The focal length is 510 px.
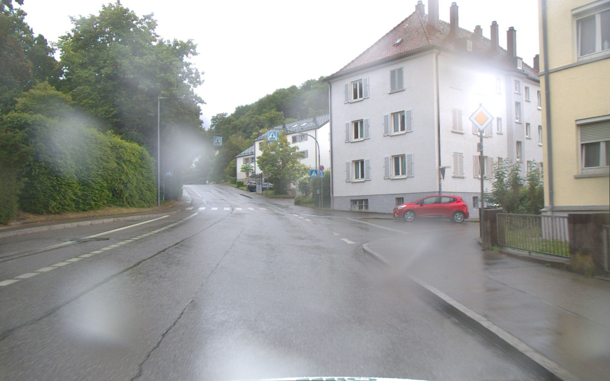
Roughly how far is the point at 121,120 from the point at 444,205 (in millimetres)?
24945

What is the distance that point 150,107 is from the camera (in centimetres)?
3866

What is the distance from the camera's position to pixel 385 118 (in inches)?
1364

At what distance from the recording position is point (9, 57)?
604 inches

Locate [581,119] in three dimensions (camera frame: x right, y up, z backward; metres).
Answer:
(7.06, 1.69, -13.35)

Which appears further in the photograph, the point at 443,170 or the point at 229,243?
the point at 443,170

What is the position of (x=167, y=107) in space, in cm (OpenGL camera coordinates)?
(-1102, 595, -3981)

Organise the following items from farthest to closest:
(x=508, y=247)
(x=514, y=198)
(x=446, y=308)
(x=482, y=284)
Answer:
(x=514, y=198) → (x=508, y=247) → (x=482, y=284) → (x=446, y=308)

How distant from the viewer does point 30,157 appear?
20399 mm

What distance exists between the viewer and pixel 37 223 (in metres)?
20.3

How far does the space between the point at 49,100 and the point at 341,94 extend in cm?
1956

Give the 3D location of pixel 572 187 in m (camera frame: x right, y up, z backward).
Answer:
(6.92, 0.00, -13.51)

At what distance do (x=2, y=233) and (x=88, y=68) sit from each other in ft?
106

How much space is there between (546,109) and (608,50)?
2014 millimetres

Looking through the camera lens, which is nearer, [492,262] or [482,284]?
[482,284]

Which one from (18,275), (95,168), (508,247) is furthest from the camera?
(95,168)

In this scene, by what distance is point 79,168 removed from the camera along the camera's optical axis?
79.2ft

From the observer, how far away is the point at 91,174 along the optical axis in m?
25.0

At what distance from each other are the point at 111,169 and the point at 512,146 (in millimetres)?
26615

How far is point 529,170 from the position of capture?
1734 cm

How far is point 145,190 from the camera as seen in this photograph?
33.3m

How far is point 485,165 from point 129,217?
2350cm
